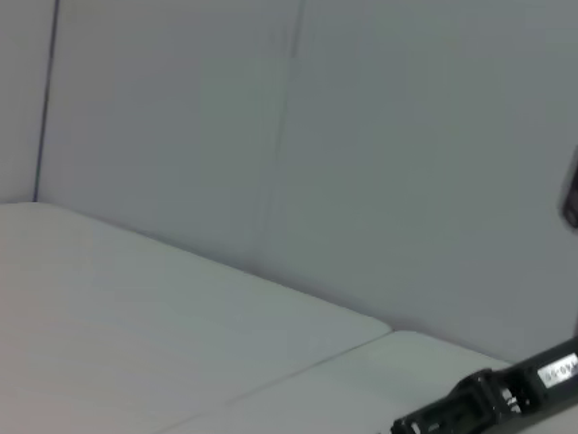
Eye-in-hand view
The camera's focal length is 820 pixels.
Measured from the camera, pixel 124,390 is 0.63 m away.
From the viewpoint of this photo, pixel 58,76 is 1.15 m away.
The distance of pixel 235,293 from pixel 311,338 is about 0.14 m.
Seen from the camera, pixel 27,213 lies at a depth of 1.10 m.
Pixel 235,293 has a depth from the camera of 0.92 m.
Relative to the camera, pixel 311,338 sits at a depth of 0.81 m.
